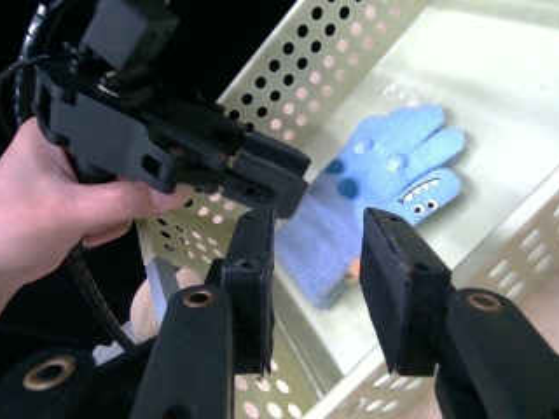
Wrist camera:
Input: How far from the camera would you say the glove at (383,191) is, in millimeters?
Output: 218 mm
Input: Estimate how far from the lens point (469,37) is. Measure in millimeters.
Output: 252 mm
Input: How far does the glove at (383,191) sit from point (147,77), in millimeters?
Output: 145 mm
Input: I want to know how far point (551,46) is from the camera. Measure in millimeters.
Output: 211 mm
Input: Okay, how far behind point (448,344) does point (184,170) sit, in millimeters?
Output: 106 mm
Input: Point (526,163) vs point (430,318): is the first one nearer the camera?
Output: no
Input: Point (184,170) from point (448,344), distance, in millimeters?
Output: 136 mm
Input: Quick sanity check: point (147,77) more than 420 mm out from the camera?
Output: no
